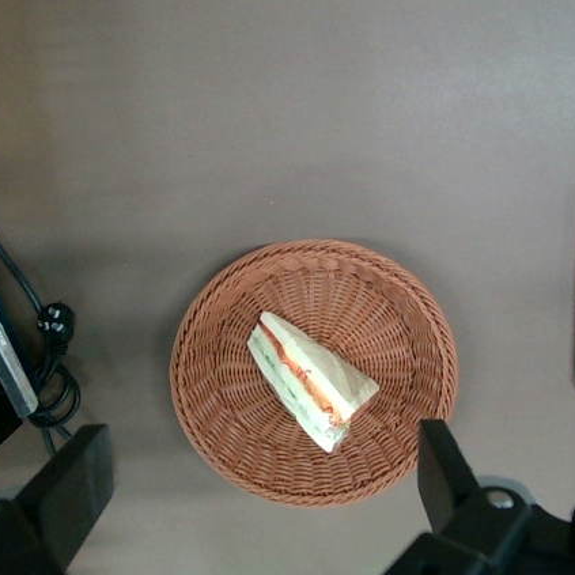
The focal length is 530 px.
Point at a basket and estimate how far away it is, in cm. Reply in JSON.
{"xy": [222, 460], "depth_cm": 55.4}
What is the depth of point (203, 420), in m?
0.554
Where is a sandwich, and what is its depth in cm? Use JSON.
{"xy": [309, 381], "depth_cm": 49.3}
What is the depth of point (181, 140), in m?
0.536
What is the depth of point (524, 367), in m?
0.599
